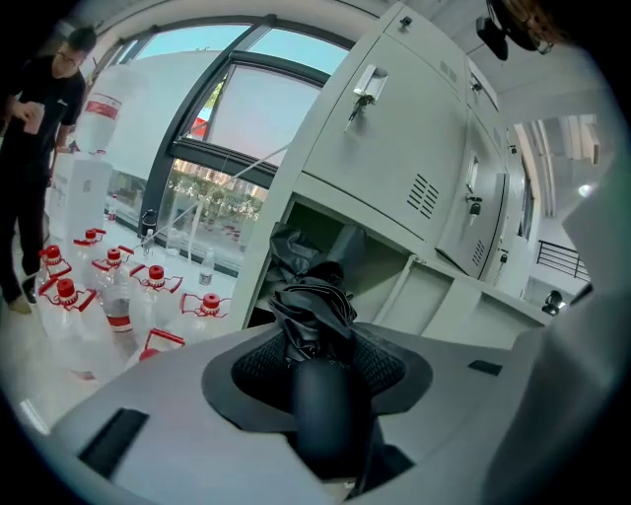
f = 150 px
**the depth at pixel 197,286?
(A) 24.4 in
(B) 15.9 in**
A

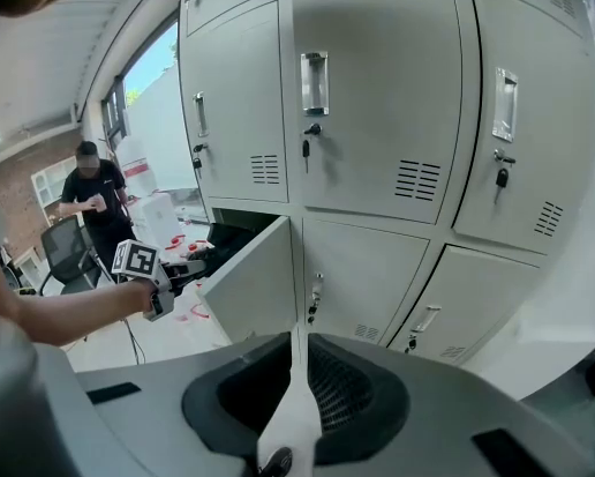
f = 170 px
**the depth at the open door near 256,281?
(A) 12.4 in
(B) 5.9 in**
A

